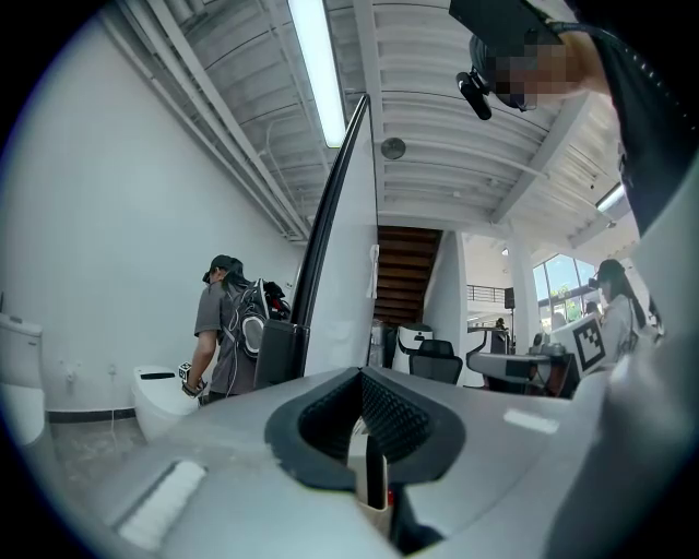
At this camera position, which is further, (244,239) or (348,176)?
(244,239)

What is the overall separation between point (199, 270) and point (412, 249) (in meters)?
2.90

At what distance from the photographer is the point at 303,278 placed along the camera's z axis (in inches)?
5.64

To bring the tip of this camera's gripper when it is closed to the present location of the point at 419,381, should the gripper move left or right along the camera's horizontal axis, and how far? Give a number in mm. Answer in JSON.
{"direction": "right", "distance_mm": 29}

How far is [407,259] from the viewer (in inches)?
107.83

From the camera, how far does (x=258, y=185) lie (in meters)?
1.64

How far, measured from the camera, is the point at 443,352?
1.39 m

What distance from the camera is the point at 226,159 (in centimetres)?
130.2

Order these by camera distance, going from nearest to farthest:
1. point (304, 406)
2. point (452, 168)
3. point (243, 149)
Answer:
point (304, 406)
point (243, 149)
point (452, 168)

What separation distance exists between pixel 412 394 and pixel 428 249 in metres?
2.78

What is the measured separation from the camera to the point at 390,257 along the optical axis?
2.79 meters

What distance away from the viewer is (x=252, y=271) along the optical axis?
2.23 m

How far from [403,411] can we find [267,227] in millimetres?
2896

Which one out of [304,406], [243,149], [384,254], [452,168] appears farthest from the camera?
[384,254]

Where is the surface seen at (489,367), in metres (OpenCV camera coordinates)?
(0.147, 0.091, 0.135)

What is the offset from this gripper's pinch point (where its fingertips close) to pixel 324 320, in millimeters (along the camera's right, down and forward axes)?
(-41, -10, 76)

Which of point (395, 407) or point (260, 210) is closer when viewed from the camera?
point (395, 407)

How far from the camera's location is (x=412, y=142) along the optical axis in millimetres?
1102

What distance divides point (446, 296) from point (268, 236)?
2.92 metres

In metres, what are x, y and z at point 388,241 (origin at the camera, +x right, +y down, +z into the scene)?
(0.574, -0.669, 2.624)

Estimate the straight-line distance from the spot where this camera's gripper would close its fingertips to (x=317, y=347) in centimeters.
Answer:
7.4

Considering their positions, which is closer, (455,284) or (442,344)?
(442,344)

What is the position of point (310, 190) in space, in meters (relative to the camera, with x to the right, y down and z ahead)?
(-0.618, -1.345, 2.179)

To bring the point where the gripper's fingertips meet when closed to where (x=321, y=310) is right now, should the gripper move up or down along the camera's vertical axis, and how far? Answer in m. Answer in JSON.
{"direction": "up", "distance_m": 0.024}

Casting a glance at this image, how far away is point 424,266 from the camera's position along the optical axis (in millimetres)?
2753

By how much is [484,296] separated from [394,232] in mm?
5562

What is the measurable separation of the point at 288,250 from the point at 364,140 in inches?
120.47
